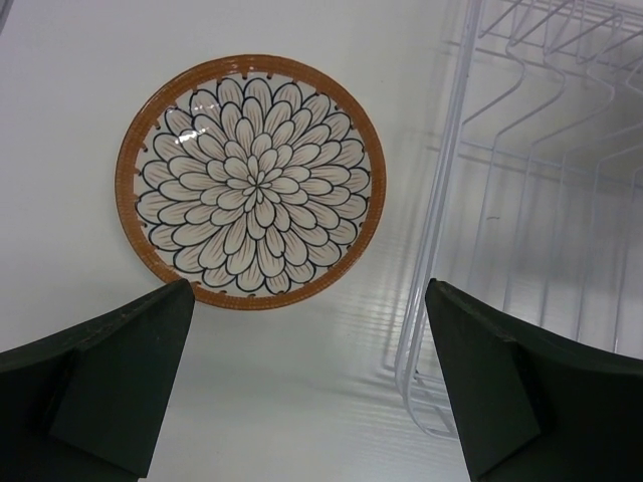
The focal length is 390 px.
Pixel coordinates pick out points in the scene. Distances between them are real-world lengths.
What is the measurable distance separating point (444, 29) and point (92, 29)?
328 mm

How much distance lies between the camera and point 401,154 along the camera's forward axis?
34.8 centimetres

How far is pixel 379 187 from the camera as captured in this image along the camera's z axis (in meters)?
0.30

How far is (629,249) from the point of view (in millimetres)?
341

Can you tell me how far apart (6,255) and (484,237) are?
0.40 meters

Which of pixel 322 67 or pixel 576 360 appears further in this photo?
pixel 322 67

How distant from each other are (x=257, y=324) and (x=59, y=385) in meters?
0.24

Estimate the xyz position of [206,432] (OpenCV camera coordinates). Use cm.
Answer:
(-9.0, 14.5, 29.7)

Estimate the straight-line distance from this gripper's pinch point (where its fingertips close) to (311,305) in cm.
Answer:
17.3

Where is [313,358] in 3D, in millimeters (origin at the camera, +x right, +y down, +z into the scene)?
(-9, 93, 311)

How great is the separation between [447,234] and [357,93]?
0.15 m

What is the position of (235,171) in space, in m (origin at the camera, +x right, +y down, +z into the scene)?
(-0.075, -0.058, 0.328)

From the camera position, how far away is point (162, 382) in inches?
4.84

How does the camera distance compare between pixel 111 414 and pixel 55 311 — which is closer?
pixel 111 414

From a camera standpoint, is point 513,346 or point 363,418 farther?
point 363,418

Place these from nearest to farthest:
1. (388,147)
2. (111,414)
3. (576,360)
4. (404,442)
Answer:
(576,360), (111,414), (404,442), (388,147)

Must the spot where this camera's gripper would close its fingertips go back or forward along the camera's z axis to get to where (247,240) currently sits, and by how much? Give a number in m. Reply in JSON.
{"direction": "forward", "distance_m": 0.169}

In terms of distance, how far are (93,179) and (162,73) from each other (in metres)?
0.11

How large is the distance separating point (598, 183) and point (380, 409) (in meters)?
0.28

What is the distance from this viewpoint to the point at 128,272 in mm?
317

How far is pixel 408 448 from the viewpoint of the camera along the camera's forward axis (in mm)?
301

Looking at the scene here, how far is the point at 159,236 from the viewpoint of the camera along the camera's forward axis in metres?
0.30

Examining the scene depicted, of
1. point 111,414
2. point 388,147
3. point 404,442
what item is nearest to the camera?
point 111,414

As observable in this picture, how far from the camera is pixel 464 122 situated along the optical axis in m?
0.36

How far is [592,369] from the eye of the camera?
0.205 feet

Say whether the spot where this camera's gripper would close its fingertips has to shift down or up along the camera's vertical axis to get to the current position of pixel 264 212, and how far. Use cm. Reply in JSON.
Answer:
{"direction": "up", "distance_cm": 4.2}

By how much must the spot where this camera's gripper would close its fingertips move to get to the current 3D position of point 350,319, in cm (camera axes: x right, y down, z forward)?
(2.7, 4.5, 16.9)
